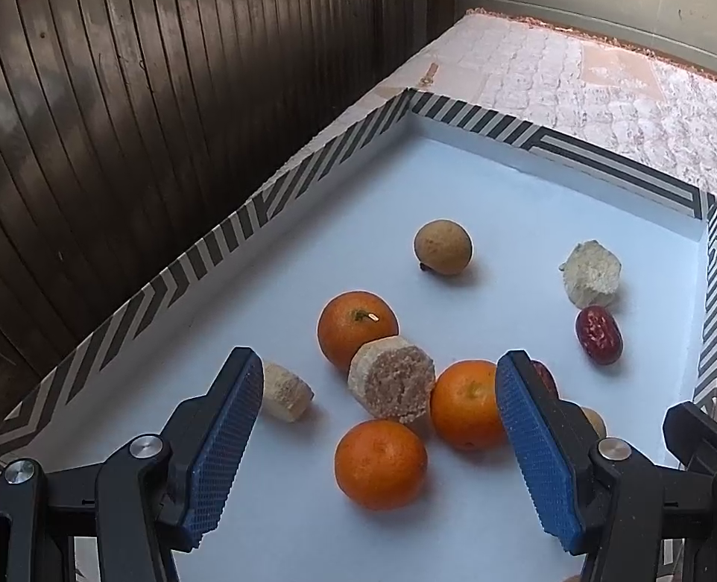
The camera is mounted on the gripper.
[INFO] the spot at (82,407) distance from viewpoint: 17.1 centimeters
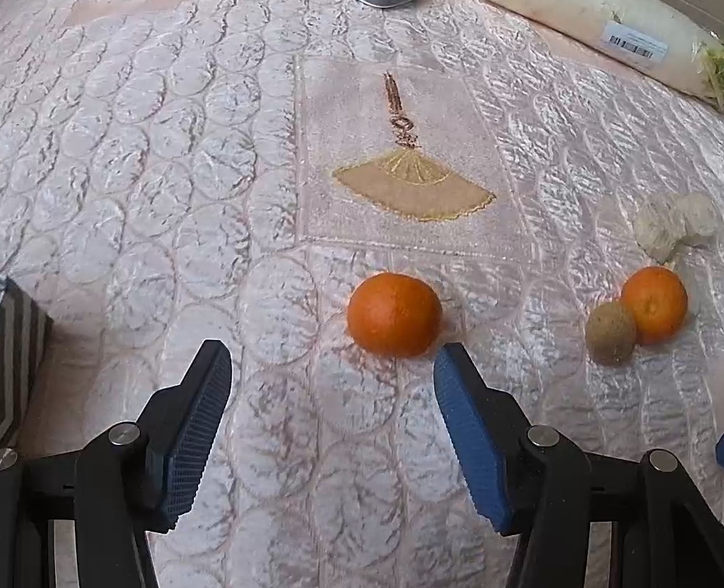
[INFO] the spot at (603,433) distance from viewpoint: 15.5 centimeters
